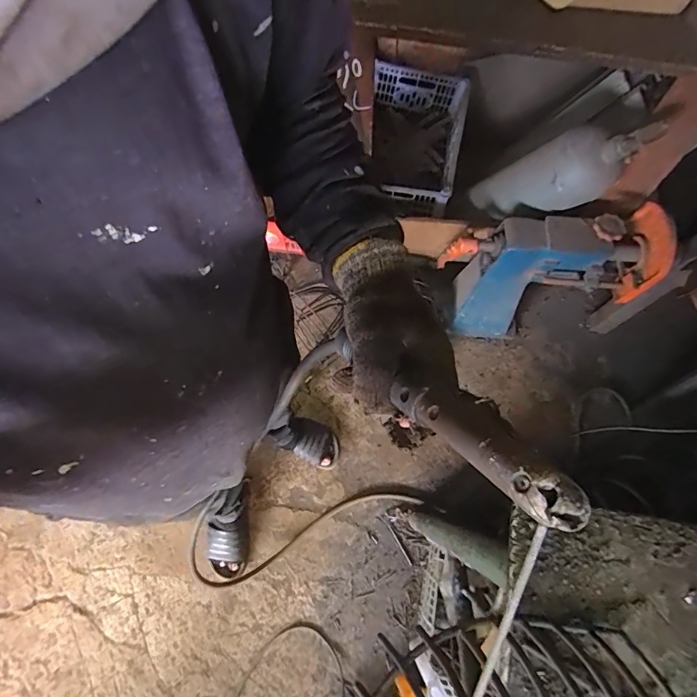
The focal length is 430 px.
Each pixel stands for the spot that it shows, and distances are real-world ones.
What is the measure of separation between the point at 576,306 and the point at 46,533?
67.01 inches

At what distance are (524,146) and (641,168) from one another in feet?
1.493

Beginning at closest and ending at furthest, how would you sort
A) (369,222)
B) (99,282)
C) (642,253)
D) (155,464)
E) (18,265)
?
(18,265), (99,282), (155,464), (369,222), (642,253)

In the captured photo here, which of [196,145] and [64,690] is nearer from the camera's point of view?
[196,145]

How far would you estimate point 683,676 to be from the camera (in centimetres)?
29.5

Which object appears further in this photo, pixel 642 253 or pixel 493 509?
pixel 493 509

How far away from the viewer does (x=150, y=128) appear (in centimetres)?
17.5

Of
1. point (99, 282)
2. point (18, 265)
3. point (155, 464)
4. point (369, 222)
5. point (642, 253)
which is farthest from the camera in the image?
point (642, 253)

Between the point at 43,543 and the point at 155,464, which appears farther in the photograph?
the point at 43,543

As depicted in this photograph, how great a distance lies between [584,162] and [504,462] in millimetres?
849

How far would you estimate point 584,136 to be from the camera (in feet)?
2.778

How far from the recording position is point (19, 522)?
116.7 cm

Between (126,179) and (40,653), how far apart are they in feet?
4.544

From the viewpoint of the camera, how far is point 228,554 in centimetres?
109.4

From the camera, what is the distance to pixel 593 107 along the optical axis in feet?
3.366

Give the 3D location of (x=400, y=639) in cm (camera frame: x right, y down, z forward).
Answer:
(12.9, 72.0, 105.5)

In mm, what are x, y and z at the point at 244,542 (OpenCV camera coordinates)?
(-277, 519, 1138)

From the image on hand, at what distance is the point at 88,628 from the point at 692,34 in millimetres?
1747

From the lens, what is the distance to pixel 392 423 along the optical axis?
0.322m

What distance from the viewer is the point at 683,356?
4.150 ft

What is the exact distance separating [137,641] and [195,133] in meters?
1.297

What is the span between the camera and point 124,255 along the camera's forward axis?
208 mm

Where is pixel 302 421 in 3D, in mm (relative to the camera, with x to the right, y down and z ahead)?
(-132, 209, 1221)
